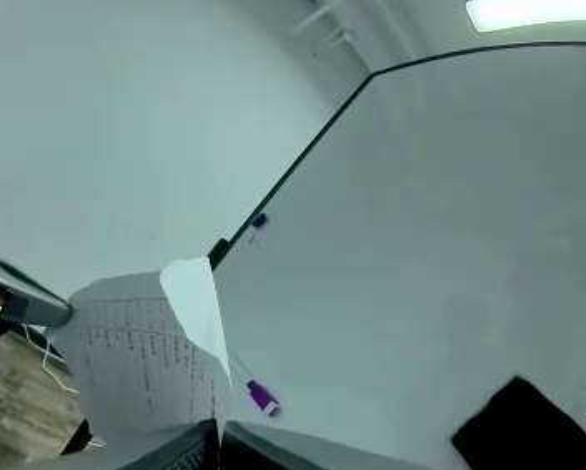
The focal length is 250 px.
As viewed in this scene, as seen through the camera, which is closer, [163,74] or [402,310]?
[402,310]

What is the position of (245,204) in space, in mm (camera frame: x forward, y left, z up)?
(1874, 339, 233)

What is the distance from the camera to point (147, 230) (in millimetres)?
1478

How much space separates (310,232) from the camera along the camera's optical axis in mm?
341

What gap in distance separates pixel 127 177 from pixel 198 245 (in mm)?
667

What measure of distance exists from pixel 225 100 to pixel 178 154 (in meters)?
0.546

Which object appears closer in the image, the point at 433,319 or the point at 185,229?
the point at 433,319

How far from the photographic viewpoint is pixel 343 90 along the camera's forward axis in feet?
7.891

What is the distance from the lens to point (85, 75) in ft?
3.976

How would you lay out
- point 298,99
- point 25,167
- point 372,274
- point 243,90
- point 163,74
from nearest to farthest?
point 372,274 < point 25,167 < point 163,74 < point 243,90 < point 298,99

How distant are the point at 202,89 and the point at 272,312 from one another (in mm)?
1894

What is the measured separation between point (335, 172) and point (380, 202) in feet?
0.420

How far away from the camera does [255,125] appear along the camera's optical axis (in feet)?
6.273

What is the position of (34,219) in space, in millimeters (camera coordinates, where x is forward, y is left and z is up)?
(1057, 1541, 200)

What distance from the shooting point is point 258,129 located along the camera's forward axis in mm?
1926

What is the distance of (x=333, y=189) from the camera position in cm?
38.4

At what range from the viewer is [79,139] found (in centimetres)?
121.7
